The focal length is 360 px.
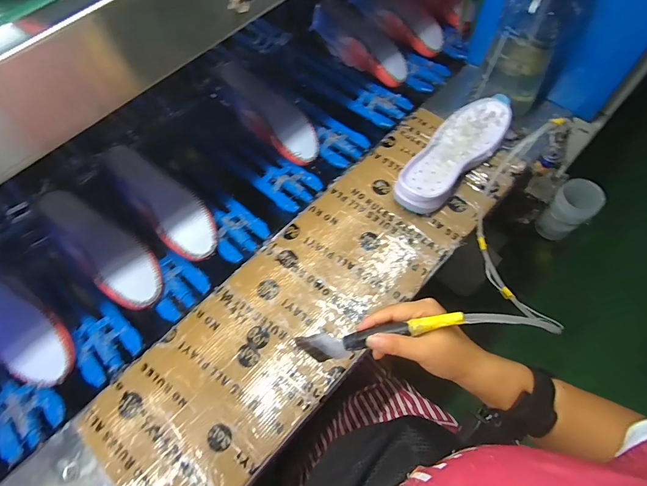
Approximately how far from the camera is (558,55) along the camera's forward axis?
68.9 cm

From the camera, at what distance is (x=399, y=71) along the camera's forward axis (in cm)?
84.2

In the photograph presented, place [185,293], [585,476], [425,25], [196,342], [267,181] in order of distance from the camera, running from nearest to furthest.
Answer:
[585,476] → [196,342] → [185,293] → [267,181] → [425,25]

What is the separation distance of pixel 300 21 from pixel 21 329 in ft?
2.87

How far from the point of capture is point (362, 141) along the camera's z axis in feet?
2.53

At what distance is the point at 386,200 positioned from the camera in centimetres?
63.8

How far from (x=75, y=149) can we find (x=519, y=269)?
1263 mm

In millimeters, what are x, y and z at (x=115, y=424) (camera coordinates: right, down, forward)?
(-286, 249, 495)

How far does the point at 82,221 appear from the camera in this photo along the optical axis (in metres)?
0.61

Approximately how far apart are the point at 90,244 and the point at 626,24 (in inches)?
37.90

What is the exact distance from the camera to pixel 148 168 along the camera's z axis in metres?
0.65

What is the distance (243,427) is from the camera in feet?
1.60

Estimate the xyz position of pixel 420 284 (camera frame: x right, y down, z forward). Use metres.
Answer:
(0.153, 0.066, 0.568)

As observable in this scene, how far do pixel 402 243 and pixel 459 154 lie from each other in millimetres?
209

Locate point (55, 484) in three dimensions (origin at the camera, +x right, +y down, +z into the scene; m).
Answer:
(-0.350, 0.315, 0.471)

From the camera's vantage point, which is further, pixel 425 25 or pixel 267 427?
pixel 425 25

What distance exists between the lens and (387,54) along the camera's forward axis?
827mm

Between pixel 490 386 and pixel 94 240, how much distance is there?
2.045 feet

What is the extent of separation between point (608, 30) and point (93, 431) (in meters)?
1.03

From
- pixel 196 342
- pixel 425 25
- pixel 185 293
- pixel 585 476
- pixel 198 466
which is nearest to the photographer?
pixel 585 476

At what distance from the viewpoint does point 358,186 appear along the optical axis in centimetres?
65.8

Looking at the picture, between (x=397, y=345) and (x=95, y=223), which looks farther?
(x=95, y=223)

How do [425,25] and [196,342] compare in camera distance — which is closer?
[196,342]
